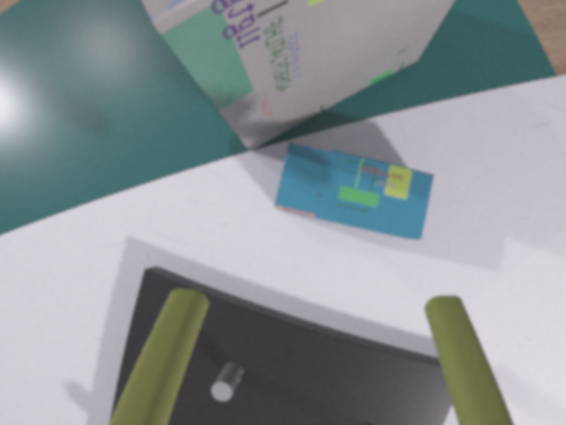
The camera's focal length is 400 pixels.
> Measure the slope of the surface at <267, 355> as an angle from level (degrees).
roughly 0°
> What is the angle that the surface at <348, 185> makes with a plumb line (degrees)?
roughly 90°
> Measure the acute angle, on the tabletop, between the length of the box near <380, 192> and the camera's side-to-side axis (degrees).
roughly 13°
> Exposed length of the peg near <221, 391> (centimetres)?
roughly 2.8 cm
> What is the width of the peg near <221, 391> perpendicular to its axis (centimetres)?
roughly 0.9 cm
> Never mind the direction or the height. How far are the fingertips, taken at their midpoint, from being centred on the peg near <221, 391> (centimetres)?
roughly 6.1 cm
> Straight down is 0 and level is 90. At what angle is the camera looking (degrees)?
roughly 5°
